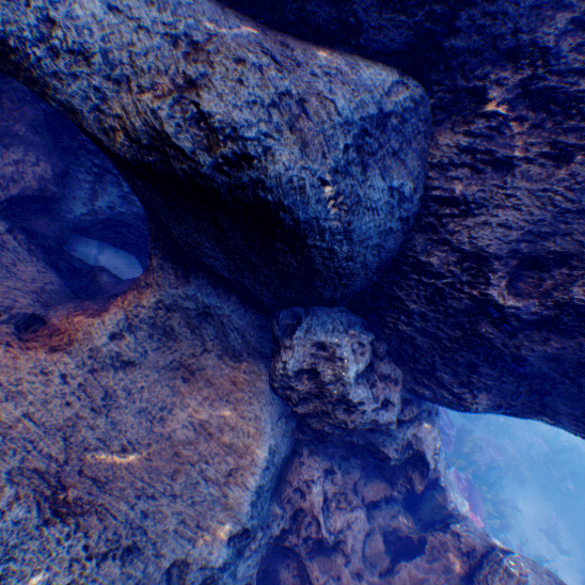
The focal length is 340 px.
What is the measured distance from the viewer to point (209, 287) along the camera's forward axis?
11.1ft

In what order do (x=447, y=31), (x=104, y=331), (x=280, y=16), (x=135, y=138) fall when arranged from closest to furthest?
(x=135, y=138), (x=447, y=31), (x=280, y=16), (x=104, y=331)

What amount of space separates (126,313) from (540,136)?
3726 mm

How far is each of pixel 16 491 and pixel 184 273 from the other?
1991 millimetres

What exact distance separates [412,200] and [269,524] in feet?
11.7

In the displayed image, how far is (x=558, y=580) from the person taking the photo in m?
3.75

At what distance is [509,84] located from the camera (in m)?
2.41

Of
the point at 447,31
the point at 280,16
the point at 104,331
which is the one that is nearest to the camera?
the point at 447,31

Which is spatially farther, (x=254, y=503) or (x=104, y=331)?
(x=254, y=503)

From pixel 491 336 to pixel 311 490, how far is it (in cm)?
261

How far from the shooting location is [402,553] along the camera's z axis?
4704 millimetres

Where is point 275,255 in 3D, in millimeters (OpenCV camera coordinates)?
(-130, -286, 2583)

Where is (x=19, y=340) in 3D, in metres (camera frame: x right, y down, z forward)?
(-2.46, 0.42, 3.01)

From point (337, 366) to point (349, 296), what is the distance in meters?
0.68

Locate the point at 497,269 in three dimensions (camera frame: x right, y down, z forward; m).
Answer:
(1.65, -0.19, 2.81)

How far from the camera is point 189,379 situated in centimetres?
367

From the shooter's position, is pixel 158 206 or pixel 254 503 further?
pixel 254 503

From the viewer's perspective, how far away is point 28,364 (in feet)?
9.33

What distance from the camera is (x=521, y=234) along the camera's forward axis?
2.70 metres

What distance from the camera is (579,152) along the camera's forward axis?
2.41 metres

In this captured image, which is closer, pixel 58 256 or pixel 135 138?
pixel 135 138

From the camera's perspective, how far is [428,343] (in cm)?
336

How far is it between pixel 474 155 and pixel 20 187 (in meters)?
4.47
